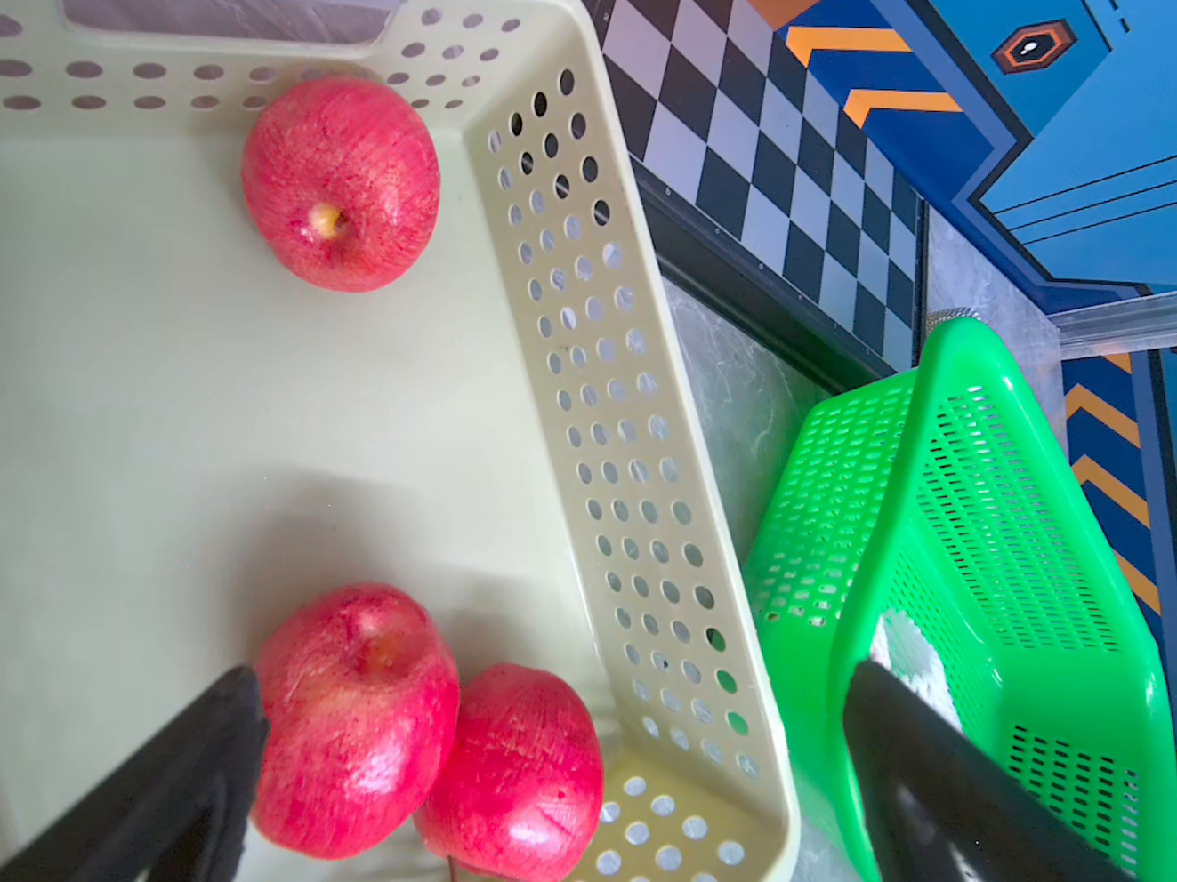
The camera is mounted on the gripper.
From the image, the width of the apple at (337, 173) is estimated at 6 cm.
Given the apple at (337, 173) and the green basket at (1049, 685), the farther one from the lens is the green basket.
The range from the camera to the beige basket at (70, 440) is 17 cm.
